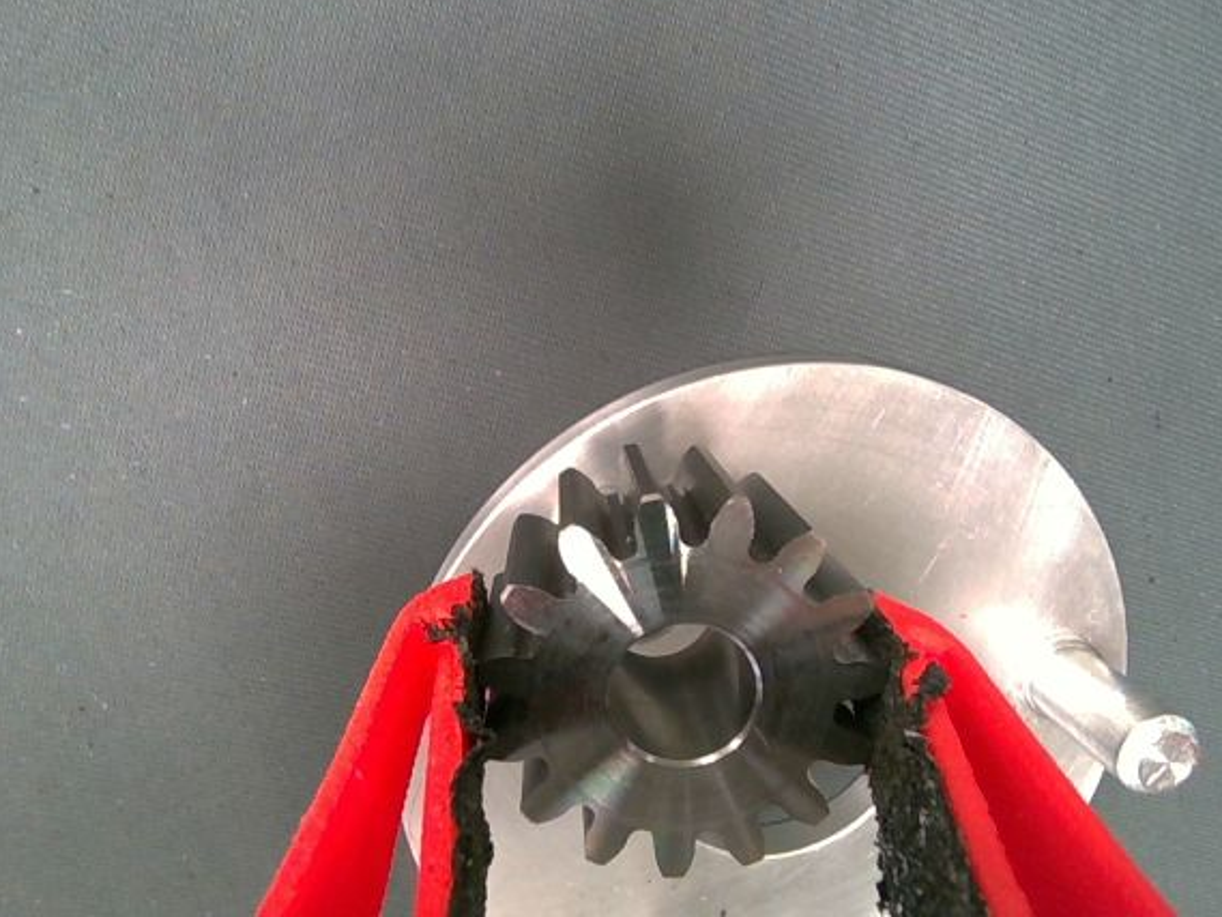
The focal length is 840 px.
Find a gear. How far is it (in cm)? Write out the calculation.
Pixel: (673, 660)
Endpoints: (493, 627), (869, 697)
Size in the image = sqrt((869 - 493)^2 + (697 - 627)^2) = 382 px
Real size: about 3.9 cm
Depth = focal length * real size / size in the image = 840 * 3.9 / 382 = 8.6 cm
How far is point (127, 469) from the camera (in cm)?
12.7
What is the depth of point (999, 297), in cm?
14.2
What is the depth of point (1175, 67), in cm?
13.7
